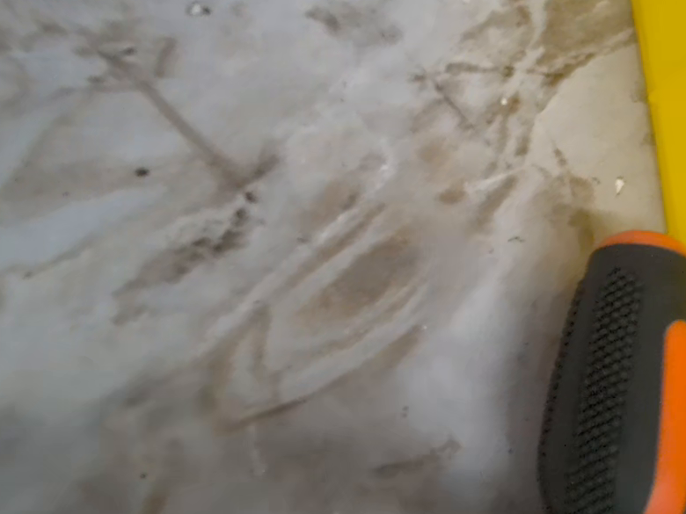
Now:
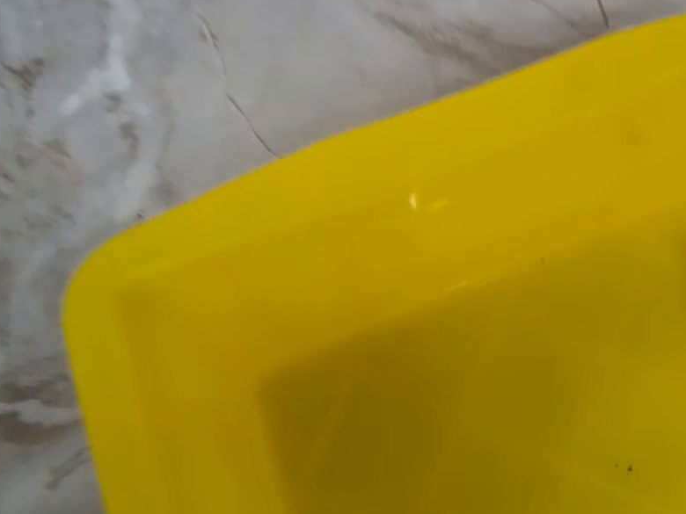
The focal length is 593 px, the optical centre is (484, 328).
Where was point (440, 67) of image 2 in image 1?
out of view
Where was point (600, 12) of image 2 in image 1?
out of view
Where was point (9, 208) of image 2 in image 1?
out of view
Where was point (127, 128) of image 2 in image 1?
out of view
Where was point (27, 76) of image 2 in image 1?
out of view
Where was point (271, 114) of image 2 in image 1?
out of view
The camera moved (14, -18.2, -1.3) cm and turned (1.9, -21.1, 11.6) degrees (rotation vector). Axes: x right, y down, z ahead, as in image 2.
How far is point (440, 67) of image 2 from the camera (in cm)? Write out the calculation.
Same point in image 1: out of view, so can't triangulate
Estimated depth ≈ 21.3 cm
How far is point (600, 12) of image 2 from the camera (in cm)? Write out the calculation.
Same point in image 1: out of view, so can't triangulate
Estimated depth ≈ 21.9 cm
